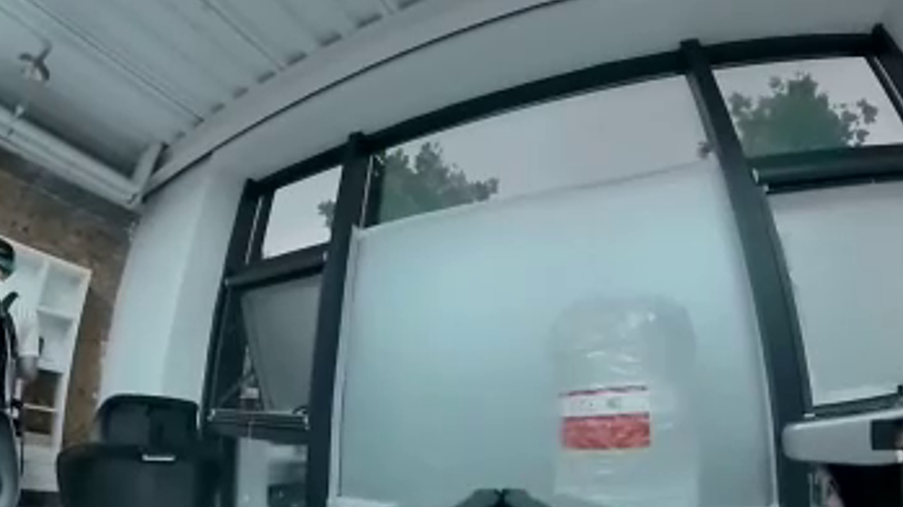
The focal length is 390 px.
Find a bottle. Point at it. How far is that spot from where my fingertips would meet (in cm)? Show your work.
Where the fingertips would meet: pixel (521, 483), depth ≈ 11.0 cm
Bottle: pixel (624, 355), depth ≈ 61.9 cm
Ahead = object depth − fingertip depth = 61.9 − 11.0 = 50.9 cm
Right of the fingertips ≈ 20.6 cm
Down from the fingertips ≈ 3.0 cm
Total distance = √(ahead² + right² + down²) = √(50.9² + 20.6² + 3.0²) = 55.0 cm
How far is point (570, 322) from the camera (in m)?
0.70
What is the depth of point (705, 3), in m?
1.18
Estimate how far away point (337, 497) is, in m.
1.45
